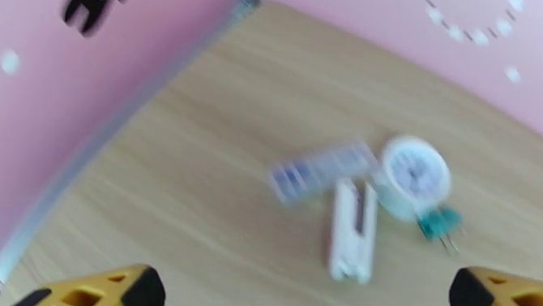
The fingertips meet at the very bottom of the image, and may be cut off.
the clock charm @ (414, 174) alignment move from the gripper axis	124 millimeters to the right and 140 millimeters down
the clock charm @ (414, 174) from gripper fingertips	312 millimeters
